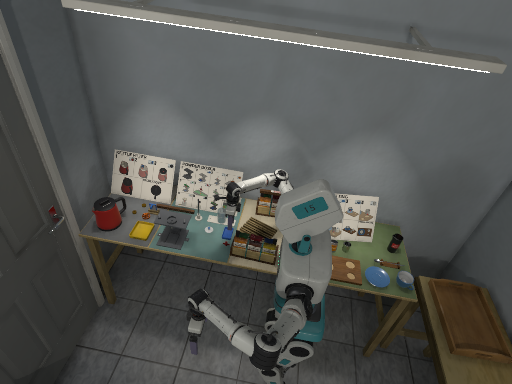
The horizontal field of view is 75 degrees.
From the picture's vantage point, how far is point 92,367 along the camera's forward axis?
2.16m

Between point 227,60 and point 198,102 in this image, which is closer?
point 227,60

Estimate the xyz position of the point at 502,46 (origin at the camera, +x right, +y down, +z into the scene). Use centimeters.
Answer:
(114.0, -67.3, 153.0)

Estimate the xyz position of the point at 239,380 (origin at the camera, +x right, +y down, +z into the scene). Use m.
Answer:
(-0.109, 1.246, 2.188)

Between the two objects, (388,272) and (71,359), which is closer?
(388,272)

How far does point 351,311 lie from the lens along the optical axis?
104.67 inches

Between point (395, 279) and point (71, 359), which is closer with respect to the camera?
point (395, 279)

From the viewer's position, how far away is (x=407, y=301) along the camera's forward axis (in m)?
1.92

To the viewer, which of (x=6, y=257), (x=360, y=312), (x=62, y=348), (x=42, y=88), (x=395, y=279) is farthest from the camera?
(x=360, y=312)

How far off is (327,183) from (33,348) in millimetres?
1827

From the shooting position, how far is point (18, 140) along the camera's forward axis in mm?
1449

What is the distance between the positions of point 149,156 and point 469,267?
2251mm

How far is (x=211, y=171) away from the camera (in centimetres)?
217.4

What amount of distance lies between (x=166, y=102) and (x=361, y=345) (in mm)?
2182

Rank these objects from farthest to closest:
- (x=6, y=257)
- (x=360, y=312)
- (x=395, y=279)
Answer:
(x=360, y=312), (x=395, y=279), (x=6, y=257)

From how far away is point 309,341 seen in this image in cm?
160.9

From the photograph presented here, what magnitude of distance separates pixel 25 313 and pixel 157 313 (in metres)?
0.95

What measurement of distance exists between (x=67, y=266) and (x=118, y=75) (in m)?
1.17

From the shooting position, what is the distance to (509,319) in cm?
177.7

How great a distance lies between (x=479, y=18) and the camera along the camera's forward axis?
1.48 metres

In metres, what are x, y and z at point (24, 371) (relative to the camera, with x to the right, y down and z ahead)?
(-1.239, 0.961, 1.771)

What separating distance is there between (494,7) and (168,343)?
2.65 m

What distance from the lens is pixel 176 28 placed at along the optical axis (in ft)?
5.62
